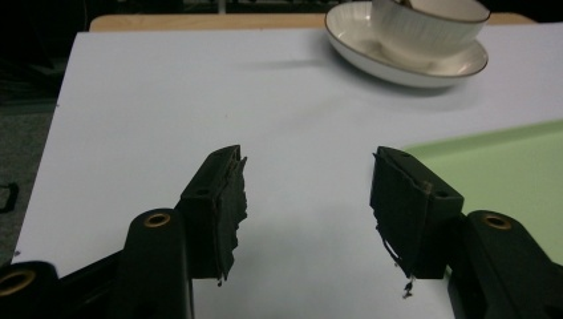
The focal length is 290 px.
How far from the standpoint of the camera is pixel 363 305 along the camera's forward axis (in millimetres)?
151

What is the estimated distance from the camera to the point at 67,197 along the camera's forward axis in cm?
17.3

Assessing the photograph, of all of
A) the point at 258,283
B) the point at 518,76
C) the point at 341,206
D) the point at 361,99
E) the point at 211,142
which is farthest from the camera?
the point at 518,76

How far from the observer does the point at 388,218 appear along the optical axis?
93 millimetres

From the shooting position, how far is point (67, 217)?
164 mm

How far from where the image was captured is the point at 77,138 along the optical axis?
20.5cm

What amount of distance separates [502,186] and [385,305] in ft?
0.468

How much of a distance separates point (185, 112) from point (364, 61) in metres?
0.173

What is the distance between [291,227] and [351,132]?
109 millimetres

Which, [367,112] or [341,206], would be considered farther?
[367,112]

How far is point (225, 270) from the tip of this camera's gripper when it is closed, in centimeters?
4.9

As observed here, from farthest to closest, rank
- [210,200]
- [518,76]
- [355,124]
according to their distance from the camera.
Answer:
1. [518,76]
2. [355,124]
3. [210,200]

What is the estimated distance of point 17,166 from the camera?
2.994 ft

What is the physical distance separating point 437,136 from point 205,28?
31.4 cm

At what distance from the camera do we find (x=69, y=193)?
17.5 centimetres

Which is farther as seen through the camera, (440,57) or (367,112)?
(440,57)

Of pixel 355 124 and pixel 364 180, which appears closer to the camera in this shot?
pixel 364 180

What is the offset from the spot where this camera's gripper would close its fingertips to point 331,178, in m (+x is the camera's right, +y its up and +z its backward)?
(0.026, -0.006, -0.094)

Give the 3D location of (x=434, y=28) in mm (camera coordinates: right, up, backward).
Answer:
(139, 119, -259)

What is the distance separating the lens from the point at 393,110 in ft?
0.901

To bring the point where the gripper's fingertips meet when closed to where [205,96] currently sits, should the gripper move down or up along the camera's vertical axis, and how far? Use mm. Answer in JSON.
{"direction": "up", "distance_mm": 64}

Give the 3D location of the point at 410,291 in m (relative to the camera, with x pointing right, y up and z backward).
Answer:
(0.072, -0.073, -0.159)

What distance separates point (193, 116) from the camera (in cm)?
23.6

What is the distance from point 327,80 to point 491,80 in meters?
0.210

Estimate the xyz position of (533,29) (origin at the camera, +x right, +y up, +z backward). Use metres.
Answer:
(0.425, 0.220, -0.485)

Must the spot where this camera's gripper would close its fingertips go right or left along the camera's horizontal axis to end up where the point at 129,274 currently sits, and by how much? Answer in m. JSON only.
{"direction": "left", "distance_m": 0.038}

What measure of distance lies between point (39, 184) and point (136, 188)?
5.8cm
